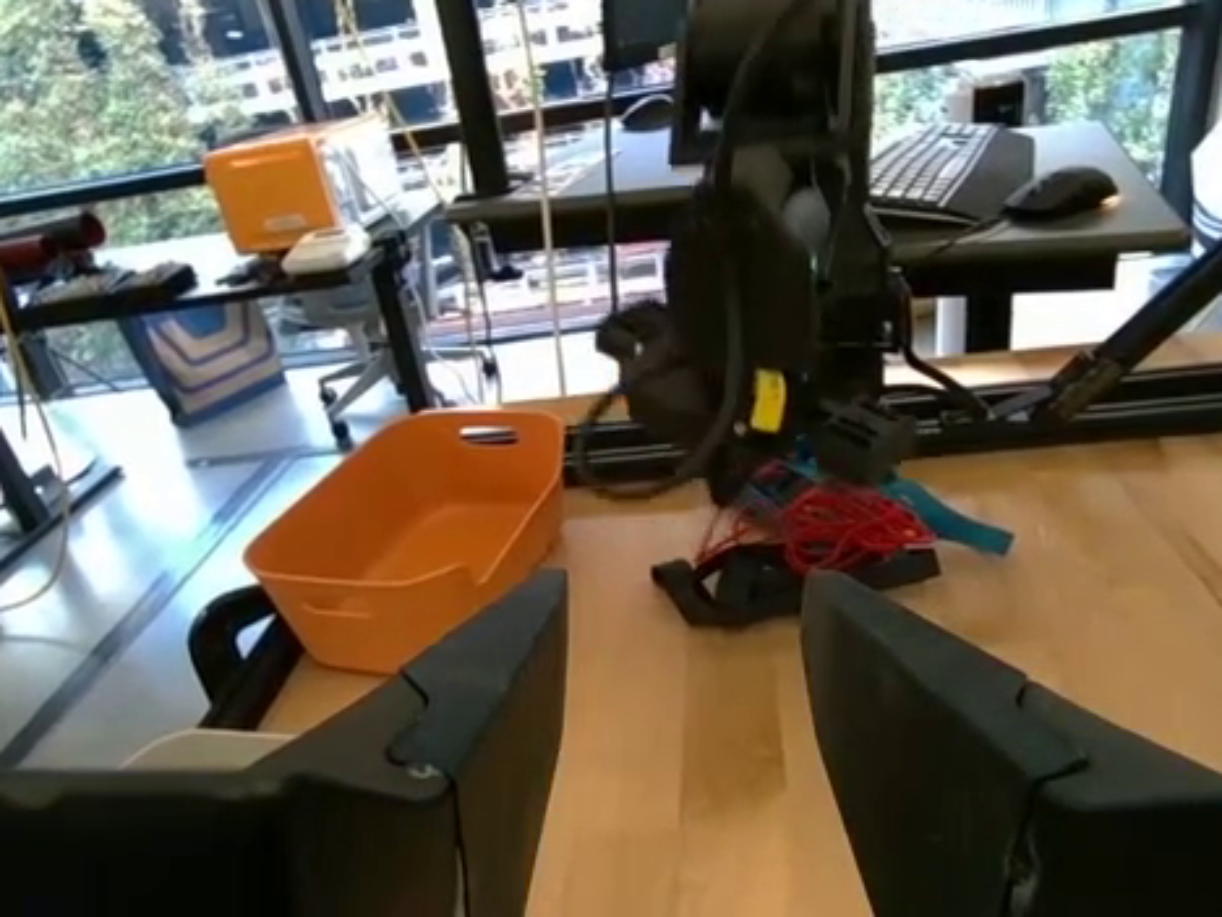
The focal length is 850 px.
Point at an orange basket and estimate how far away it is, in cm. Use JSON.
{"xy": [419, 529], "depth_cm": 62.0}
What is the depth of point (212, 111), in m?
3.206
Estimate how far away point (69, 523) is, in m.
2.734
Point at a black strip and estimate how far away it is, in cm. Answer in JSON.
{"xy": [142, 615], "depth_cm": 219.2}
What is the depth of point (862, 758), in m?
0.086
